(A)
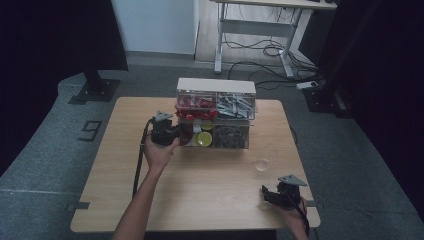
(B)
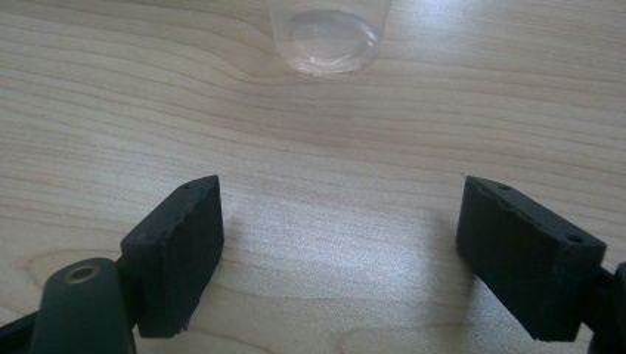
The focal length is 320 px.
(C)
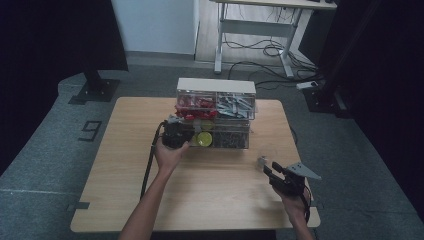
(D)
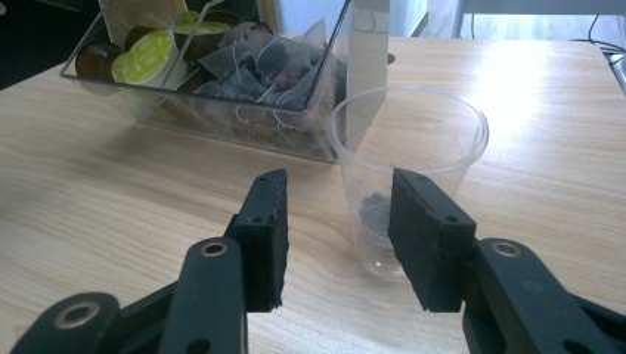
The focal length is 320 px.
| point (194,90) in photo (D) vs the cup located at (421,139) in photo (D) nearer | the cup located at (421,139) in photo (D) |
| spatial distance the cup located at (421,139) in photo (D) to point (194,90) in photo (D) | 7.9 inches |
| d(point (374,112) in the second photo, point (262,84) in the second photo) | 2.0 inches |
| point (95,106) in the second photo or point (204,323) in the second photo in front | point (204,323) in the second photo |
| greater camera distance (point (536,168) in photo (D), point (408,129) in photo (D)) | point (536,168) in photo (D) |
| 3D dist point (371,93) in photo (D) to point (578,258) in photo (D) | 6.1 inches |
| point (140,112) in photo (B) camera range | 5.2 inches |
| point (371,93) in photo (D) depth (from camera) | 6.6 inches |
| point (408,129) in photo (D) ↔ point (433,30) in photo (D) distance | 91.8 inches |
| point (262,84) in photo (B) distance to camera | 5.5 inches |
